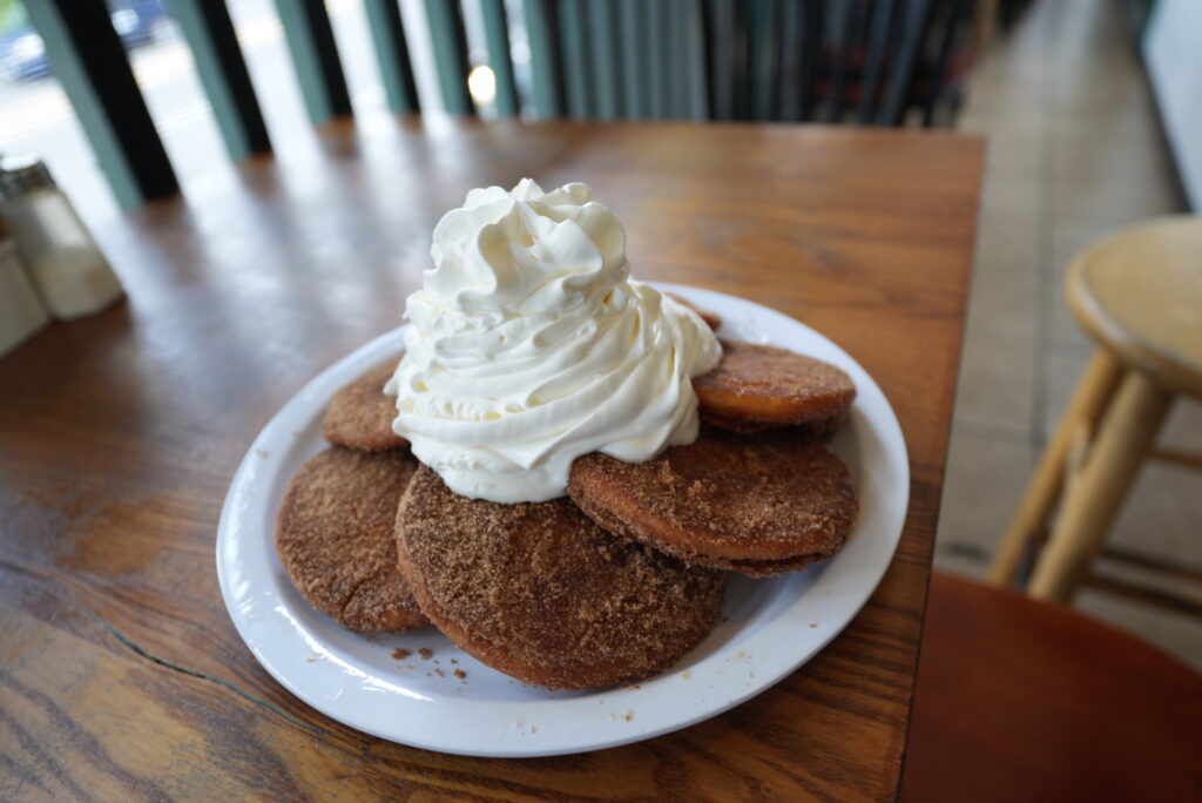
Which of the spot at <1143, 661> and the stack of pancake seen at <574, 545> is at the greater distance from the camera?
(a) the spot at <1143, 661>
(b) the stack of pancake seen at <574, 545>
a
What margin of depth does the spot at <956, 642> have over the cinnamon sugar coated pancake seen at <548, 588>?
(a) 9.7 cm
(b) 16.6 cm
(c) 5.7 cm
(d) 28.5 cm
b
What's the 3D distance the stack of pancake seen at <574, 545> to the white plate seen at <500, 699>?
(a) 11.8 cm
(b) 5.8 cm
b
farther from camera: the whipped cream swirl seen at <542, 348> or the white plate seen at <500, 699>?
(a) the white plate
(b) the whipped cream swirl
b
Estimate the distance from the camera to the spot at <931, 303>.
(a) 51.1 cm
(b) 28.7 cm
a
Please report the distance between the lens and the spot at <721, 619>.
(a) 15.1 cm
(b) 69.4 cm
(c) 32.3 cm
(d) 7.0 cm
c
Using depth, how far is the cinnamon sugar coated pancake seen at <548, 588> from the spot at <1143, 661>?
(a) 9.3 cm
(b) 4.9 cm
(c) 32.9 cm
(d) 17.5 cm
c
